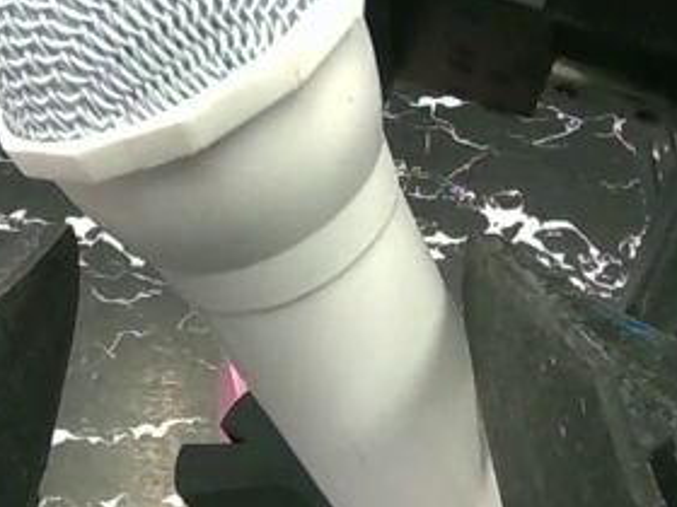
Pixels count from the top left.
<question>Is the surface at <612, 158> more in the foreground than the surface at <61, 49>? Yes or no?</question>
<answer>no</answer>
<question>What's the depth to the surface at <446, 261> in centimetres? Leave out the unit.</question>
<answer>58.7</answer>
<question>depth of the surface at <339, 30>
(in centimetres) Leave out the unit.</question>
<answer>11.1</answer>
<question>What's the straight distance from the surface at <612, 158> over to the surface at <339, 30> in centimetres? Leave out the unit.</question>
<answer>55.5</answer>
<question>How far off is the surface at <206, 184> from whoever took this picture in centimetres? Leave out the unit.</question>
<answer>11.1</answer>
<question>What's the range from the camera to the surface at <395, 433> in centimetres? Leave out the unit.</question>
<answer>14.9</answer>
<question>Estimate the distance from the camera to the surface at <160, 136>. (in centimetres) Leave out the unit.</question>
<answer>10.4</answer>
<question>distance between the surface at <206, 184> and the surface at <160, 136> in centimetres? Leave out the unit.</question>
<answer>1.0</answer>
